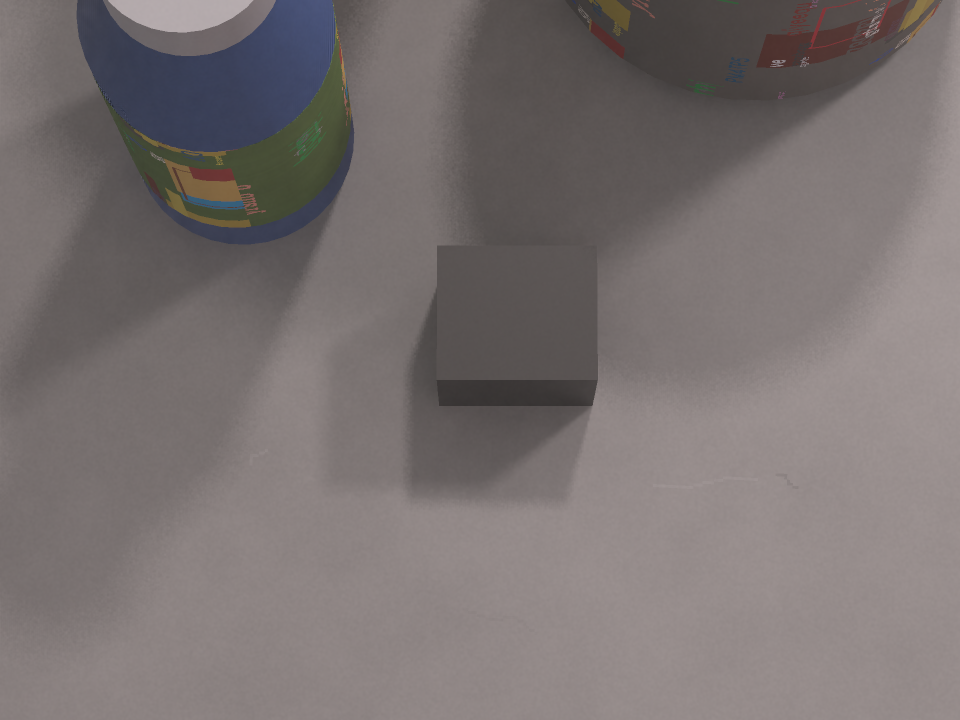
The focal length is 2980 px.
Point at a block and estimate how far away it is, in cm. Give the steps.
Pixel: (517, 325)
Edge pixels: (437, 326), (597, 326)
Size in the image = 597 - 437 = 160 px
Physical size ≈ 2.9 cm
Depth = focal length * physical size / size in the image = 2980 * 2.9 / 160 = 54.0 cm
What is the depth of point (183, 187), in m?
0.538
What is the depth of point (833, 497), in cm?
57.0
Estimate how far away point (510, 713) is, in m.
0.562
